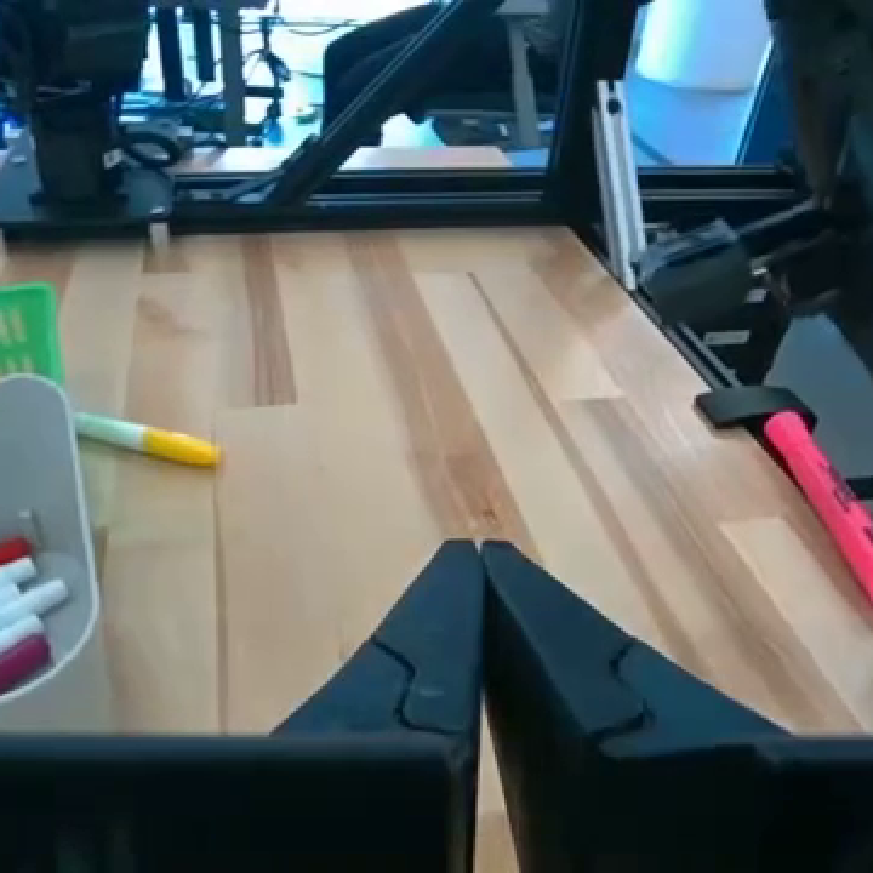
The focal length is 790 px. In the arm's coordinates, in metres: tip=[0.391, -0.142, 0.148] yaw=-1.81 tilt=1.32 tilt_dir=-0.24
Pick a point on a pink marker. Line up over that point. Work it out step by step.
Pink marker: pixel (830, 508)
Spot straight below the gripper: below the picture
Error right in the picture ≈ 0.185 m
Error up in the picture ≈ 0.203 m
Picture right, in the arm's axes = (cos(yaw), sin(yaw)) = (cos(-1.81), sin(-1.81)) = (-0.237, -0.972)
Picture up, in the arm's axes = (-sin(yaw), cos(yaw)) = (0.972, -0.237)
Move = error right × picture right + error up × picture up = 0.185 × (-0.237, -0.972) + 0.203 × (0.972, -0.237) = (0.153, -0.228) m
Target = tip + move = (0.391, -0.142) + (0.153, -0.228) = (0.544, -0.370) m
Distance to move = √(0.153² + (-0.228)²) = 0.275 m
Lined up to begin with (within 0.02 m)? 0.275 ≥ 0.02, so no
